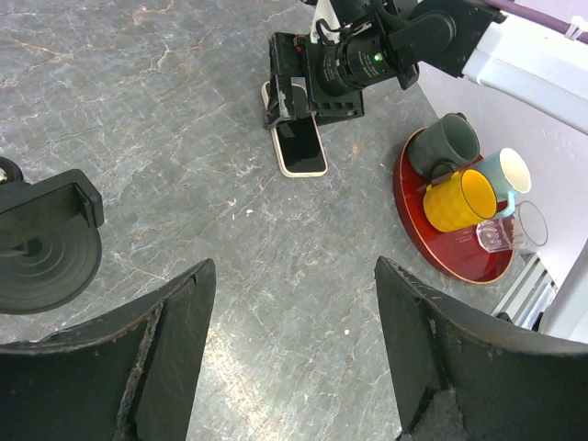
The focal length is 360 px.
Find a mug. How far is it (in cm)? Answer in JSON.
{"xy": [446, 147], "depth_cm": 57.2}
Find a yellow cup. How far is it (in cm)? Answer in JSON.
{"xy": [462, 201], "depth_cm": 55.2}
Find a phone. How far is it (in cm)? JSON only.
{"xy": [297, 140], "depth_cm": 52.3}
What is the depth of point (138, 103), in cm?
43.0
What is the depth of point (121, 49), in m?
0.441
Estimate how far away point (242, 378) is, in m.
0.392
